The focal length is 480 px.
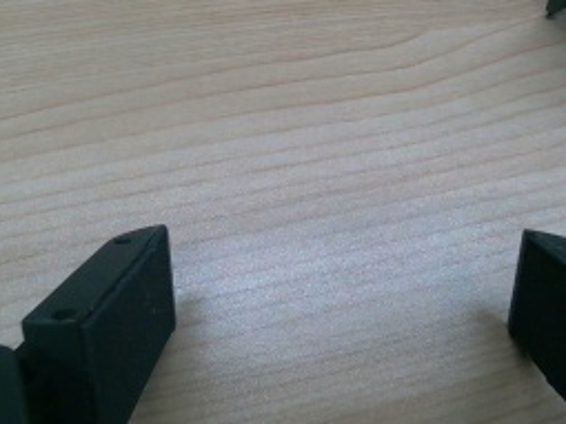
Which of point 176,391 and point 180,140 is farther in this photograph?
point 180,140

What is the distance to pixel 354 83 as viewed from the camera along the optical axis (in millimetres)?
144

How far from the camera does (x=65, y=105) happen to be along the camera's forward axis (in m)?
0.141

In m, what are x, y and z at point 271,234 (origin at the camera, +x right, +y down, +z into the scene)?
(-0.003, 0.006, 0.120)

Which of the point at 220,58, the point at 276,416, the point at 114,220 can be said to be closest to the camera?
the point at 276,416

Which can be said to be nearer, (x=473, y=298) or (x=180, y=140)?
(x=473, y=298)

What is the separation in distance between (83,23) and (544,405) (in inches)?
6.61

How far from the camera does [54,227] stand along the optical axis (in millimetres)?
122

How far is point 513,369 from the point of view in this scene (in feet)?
0.336

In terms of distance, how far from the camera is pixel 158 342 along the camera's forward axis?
0.273ft

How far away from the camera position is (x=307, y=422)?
9.8 centimetres

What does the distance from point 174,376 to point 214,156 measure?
0.058 metres

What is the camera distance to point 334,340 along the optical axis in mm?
107

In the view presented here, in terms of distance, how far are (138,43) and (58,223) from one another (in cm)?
6.4

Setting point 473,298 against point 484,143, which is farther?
point 484,143

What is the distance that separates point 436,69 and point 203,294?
0.316ft

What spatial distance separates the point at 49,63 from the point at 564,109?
15.4cm

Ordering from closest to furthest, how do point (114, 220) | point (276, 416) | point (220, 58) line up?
1. point (276, 416)
2. point (114, 220)
3. point (220, 58)

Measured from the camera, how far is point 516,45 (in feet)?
0.498

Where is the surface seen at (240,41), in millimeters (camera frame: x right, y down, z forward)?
(-13, -53, 153)

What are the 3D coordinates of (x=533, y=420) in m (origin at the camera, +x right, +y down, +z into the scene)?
(0.053, 0.044, 0.097)

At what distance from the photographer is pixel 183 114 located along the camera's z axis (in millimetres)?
139

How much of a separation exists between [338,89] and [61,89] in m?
0.081
